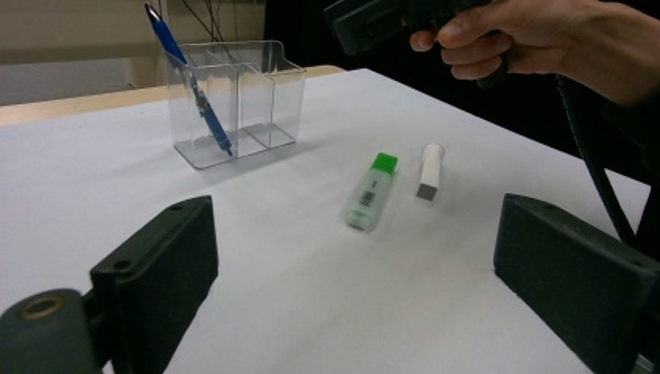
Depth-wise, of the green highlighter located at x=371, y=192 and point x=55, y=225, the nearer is point x=55, y=225.
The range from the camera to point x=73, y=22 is 51.0 inches.
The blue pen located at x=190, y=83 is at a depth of 11.0 inches.
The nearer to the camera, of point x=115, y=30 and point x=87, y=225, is point x=87, y=225.
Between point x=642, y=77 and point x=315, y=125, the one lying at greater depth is point x=315, y=125.
